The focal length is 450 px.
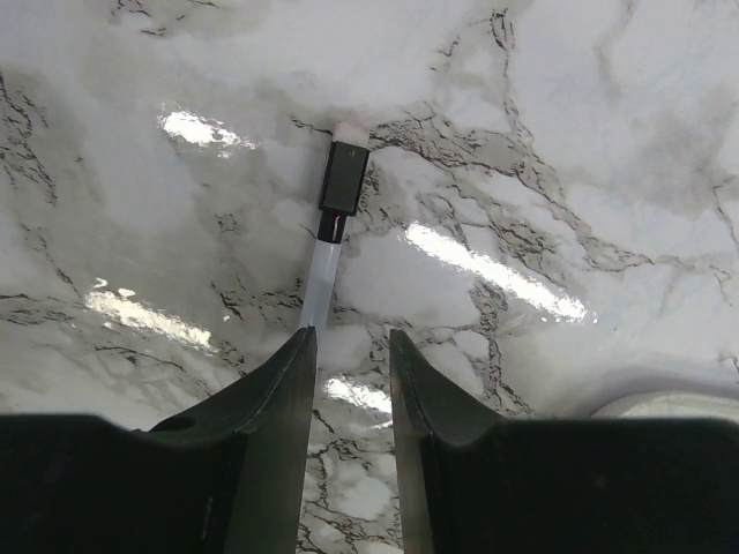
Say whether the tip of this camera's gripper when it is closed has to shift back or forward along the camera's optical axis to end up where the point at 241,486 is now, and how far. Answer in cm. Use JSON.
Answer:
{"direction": "back", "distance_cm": 8.2}

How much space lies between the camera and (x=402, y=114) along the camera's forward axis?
0.522 feet

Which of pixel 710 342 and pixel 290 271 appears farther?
pixel 710 342

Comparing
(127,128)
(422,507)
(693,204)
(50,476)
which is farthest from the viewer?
(693,204)

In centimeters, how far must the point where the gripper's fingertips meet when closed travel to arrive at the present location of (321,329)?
2.6

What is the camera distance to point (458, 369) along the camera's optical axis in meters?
0.187

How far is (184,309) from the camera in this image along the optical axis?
16.1 cm

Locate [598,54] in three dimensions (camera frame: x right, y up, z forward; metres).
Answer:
(0.084, 0.085, 0.167)

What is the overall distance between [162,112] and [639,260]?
0.193 metres

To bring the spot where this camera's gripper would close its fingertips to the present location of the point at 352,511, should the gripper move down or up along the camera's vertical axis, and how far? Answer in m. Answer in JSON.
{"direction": "down", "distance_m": 0.080}

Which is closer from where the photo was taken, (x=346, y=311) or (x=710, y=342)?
(x=346, y=311)

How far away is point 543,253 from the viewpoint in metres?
0.182

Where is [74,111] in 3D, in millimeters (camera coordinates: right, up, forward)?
(-94, 54, 141)

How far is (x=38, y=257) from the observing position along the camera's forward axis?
14.8 cm

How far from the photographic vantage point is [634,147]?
0.585 ft

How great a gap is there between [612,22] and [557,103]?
3.5 centimetres

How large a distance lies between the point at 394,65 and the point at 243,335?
0.361 feet

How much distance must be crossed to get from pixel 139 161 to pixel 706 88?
21.5 centimetres

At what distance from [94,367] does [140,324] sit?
2.3 centimetres

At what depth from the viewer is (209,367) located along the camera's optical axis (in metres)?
0.168

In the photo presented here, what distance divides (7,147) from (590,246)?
0.210 m

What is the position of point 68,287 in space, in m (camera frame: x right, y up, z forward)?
(-0.103, -0.002, 0.152)

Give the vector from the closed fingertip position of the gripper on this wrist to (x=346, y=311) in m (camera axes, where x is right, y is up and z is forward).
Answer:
(-0.003, 0.008, 0.023)

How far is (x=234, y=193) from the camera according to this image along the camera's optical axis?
0.508 ft

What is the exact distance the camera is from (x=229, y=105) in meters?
0.148

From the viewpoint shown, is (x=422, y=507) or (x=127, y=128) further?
(x=127, y=128)

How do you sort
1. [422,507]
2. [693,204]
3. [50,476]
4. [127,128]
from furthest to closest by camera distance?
[693,204]
[127,128]
[422,507]
[50,476]
